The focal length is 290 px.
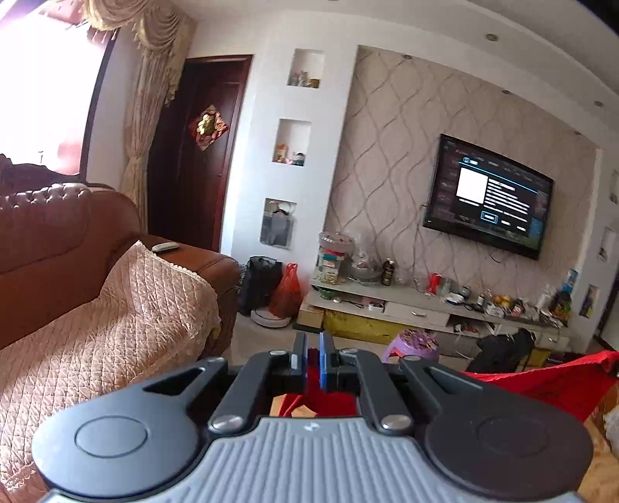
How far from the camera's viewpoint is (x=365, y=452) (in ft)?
0.163

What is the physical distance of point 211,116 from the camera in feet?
7.427

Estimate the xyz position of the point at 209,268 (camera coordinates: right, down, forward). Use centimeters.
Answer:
(-50.4, 0.1, 133.3)

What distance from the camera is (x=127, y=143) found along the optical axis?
1849 mm

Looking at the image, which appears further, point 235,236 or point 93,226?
point 235,236

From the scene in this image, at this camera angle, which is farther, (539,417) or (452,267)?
(452,267)

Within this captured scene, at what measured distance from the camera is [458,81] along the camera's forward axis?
167.4 cm

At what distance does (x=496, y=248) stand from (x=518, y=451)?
2.410 meters

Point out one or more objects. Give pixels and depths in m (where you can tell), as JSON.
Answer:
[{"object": "quilted beige cover", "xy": [115, 317], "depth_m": 0.995}, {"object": "brown leather sofa", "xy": [50, 227]}, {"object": "remote", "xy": [165, 247], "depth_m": 1.349}, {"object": "purple stool", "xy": [414, 344], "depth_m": 1.496}, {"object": "garment", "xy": [553, 383]}, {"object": "cluttered low shelf", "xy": [417, 305], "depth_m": 1.880}]

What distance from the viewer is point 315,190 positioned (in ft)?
6.669

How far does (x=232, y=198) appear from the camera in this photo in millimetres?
2206

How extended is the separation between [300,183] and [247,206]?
45.1 cm

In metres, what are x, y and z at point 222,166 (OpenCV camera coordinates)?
(-0.813, -0.907, 2.361)

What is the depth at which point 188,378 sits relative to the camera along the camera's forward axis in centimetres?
7.9

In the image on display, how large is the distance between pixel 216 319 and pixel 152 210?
1703mm

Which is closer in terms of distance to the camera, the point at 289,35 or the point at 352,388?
the point at 352,388

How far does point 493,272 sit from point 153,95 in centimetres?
319.5

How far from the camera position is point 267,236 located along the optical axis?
2.176 metres
